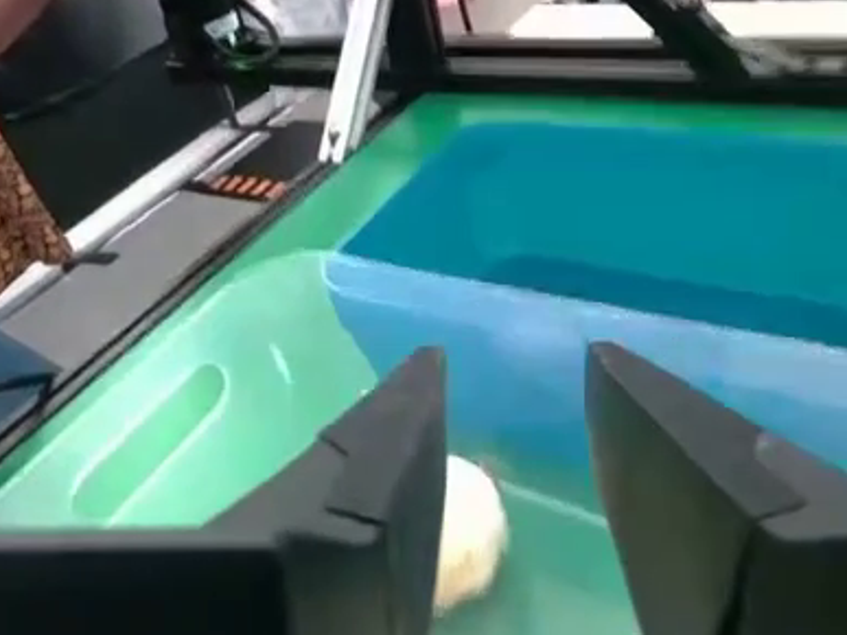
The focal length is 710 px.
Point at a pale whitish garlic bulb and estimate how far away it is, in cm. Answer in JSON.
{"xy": [476, 520], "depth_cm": 20.5}
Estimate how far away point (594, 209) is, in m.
0.327
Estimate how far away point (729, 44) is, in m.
0.441
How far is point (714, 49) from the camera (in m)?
0.444
